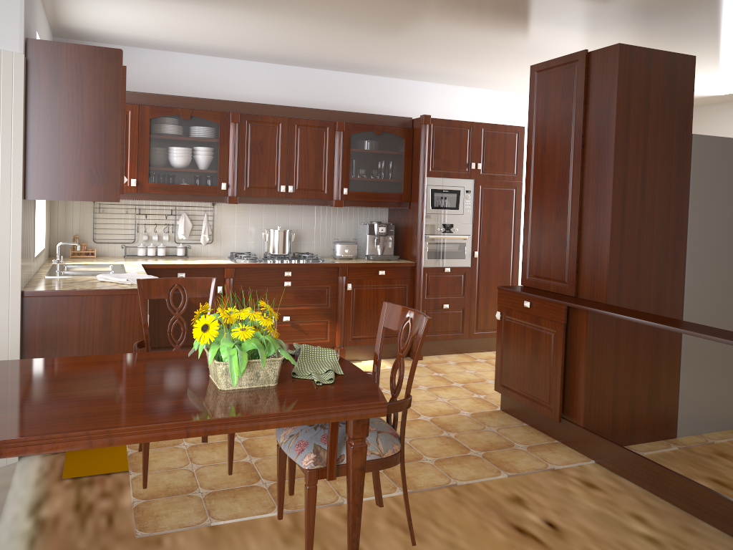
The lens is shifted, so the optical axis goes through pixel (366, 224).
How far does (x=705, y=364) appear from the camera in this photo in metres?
3.72

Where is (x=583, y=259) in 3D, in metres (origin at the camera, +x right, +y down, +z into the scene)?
(1.22, 0.20, 3.58)

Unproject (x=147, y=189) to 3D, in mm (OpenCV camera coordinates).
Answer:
(-1585, -252, 4570)

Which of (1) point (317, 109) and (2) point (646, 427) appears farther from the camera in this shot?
(1) point (317, 109)

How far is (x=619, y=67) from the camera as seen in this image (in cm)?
336

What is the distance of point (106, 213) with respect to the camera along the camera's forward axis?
4.90 meters

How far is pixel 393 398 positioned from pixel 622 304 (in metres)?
1.84

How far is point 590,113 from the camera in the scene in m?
3.55

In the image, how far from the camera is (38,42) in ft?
10.1

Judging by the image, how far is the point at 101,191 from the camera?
3211 mm

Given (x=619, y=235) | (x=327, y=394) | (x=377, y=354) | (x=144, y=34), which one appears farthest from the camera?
(x=144, y=34)

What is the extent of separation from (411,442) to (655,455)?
131 centimetres

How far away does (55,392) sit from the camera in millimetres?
1717

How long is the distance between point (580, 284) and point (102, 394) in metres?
2.70

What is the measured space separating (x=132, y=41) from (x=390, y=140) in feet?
7.01

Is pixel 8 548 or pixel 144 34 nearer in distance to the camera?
pixel 8 548

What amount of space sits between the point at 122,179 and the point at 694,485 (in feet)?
9.98

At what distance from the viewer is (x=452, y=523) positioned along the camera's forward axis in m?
2.60

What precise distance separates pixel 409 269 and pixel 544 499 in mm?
2631

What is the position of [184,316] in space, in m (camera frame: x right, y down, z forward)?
(-1.32, 0.67, 4.60)

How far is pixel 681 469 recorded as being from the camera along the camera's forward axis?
127 inches

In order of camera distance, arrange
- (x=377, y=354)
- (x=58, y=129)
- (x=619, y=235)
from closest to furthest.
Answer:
(x=377, y=354), (x=58, y=129), (x=619, y=235)

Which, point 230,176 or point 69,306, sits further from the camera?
point 230,176
